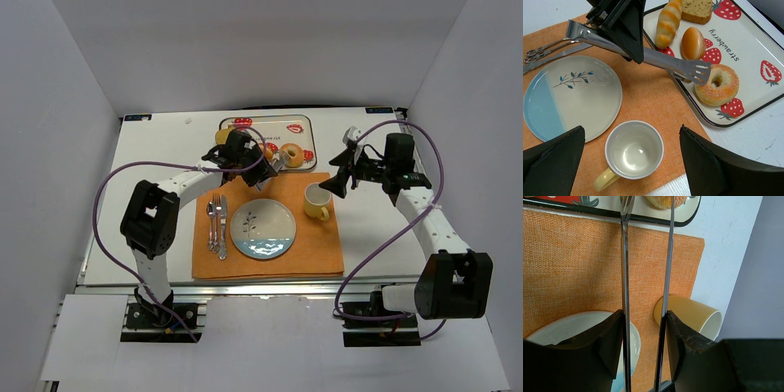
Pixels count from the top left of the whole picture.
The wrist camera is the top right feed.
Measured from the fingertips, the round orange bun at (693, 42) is 312 millimeters away.
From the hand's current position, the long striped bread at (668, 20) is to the right.
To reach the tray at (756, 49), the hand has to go right.
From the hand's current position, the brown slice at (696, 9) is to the right.
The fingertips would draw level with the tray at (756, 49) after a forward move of 305 millimeters.
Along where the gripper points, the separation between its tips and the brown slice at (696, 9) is 401 millimeters.
